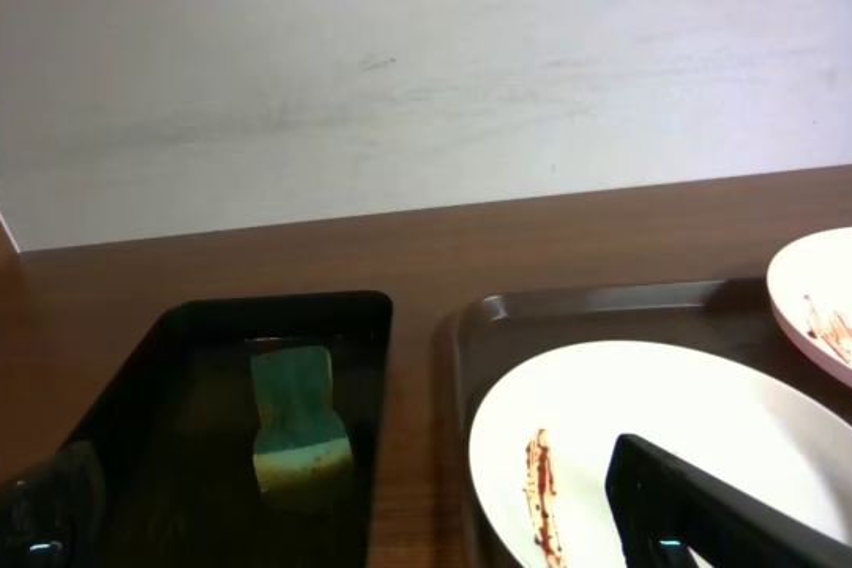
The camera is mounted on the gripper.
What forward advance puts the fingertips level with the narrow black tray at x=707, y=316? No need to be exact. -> About 0.25 metres, forward only.
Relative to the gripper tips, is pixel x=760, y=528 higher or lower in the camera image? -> Pixel x=760, y=528 is lower in the camera image.
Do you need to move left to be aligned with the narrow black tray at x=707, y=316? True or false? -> false
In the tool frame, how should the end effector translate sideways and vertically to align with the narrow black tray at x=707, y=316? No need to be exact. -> You'd move 0.25 metres to the right and 0.11 metres down.
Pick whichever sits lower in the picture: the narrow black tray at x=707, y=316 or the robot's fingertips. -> The robot's fingertips are lower in the picture.
